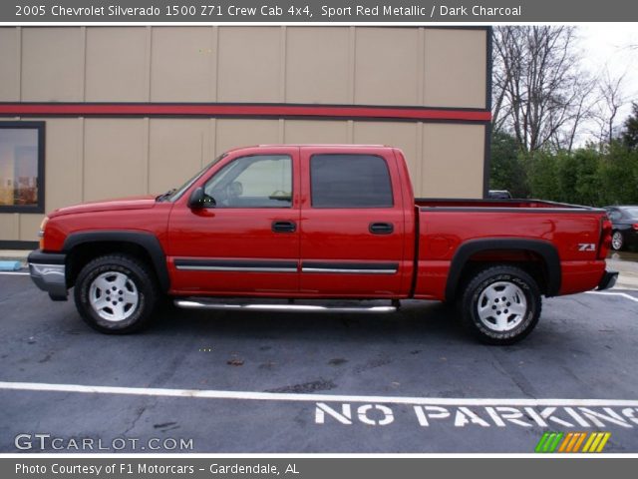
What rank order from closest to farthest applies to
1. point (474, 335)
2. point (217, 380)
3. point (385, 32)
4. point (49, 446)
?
point (49, 446) → point (217, 380) → point (474, 335) → point (385, 32)

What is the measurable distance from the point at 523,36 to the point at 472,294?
129 ft

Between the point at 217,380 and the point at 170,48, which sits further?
the point at 170,48

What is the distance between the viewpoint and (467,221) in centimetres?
523

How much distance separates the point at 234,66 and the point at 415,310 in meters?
6.43

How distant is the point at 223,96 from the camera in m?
10.9

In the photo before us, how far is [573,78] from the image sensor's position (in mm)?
38156

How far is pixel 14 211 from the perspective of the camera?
11.2 metres

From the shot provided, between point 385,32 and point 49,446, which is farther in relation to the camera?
point 385,32

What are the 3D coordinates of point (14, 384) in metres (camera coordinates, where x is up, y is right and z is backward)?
(-1.13, -2.38, -4.38)

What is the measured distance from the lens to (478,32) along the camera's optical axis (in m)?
10.7

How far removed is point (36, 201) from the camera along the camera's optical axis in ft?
37.0

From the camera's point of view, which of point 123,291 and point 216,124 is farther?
point 216,124

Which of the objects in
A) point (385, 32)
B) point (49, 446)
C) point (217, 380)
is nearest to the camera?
point (49, 446)

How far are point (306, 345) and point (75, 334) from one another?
7.71 feet

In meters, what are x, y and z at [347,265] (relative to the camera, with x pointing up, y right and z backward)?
(-0.25, 0.27, -5.26)

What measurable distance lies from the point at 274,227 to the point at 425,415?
222cm

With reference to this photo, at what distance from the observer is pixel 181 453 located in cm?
336

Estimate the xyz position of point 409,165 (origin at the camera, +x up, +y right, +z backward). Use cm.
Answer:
(144, 175, -1087)

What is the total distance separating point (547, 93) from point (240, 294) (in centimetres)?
3864

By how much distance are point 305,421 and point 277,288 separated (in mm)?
1800

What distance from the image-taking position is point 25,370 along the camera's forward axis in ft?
15.4

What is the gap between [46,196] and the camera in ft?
36.7
